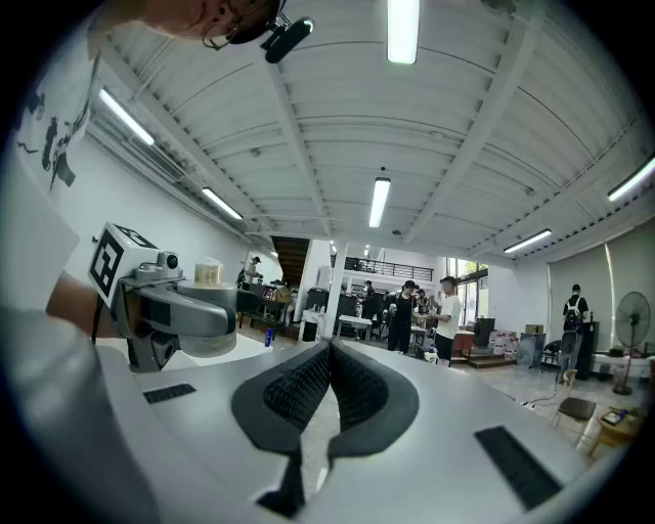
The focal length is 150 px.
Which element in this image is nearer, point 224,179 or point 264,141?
point 264,141

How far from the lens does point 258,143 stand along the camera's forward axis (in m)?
1.86

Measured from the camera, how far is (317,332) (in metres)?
3.27

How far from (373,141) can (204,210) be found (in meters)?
4.58

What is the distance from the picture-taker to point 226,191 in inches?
113.24

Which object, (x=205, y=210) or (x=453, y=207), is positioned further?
(x=205, y=210)

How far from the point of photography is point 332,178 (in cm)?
247.1

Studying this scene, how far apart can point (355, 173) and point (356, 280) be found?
5697 mm

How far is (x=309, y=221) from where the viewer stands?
13.930 ft

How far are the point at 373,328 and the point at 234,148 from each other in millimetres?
4815

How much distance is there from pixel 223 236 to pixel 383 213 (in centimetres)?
513.3

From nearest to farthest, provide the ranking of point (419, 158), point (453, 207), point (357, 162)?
1. point (419, 158)
2. point (357, 162)
3. point (453, 207)

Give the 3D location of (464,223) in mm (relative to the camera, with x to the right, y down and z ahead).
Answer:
(2949, -857, 2709)

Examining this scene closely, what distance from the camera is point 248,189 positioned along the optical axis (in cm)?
308.6

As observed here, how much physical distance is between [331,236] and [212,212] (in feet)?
12.10

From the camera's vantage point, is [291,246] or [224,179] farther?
[291,246]

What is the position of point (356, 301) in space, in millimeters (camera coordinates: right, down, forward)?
(739, 1061, 4118)

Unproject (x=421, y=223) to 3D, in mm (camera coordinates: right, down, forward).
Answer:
(1908, -814, 2902)

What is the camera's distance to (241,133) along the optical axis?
5.463 feet

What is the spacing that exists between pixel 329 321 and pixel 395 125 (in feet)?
13.12

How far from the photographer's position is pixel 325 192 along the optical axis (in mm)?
2886

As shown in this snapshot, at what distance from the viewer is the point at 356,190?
104.91 inches

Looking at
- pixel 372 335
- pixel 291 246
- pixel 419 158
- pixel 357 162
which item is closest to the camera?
pixel 419 158
